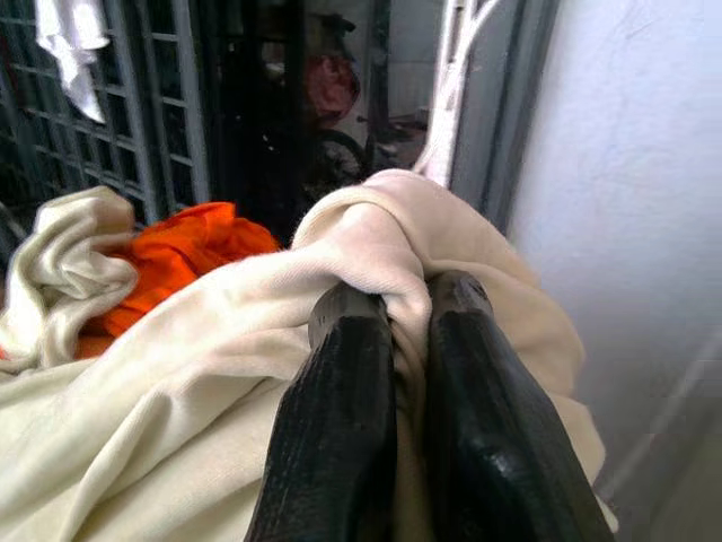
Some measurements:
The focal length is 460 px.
How far is point <146, 112> to point <226, 250>?
[A] 32.8 centimetres
[B] 97.1 centimetres
[C] 56.4 centimetres
B
Please identify which of point <99, 173> and point <40, 360> is nearest the camera.
[A] point <40, 360>
[B] point <99, 173>
A
Range to point <181, 23>?
[A] 65.3 centimetres
[B] 95.8 centimetres
[C] 44.5 centimetres
[D] 30.4 centimetres
B
How far does point <146, 112> lie from the point of view of this shot?
[A] 225.0 centimetres
[B] 110.6 centimetres
B
How far away from the viewer does point <297, 421> sit?
[A] 1.0 centimetres
[B] 6.1 centimetres
[C] 3.3 centimetres
[D] 1.8 centimetres
B
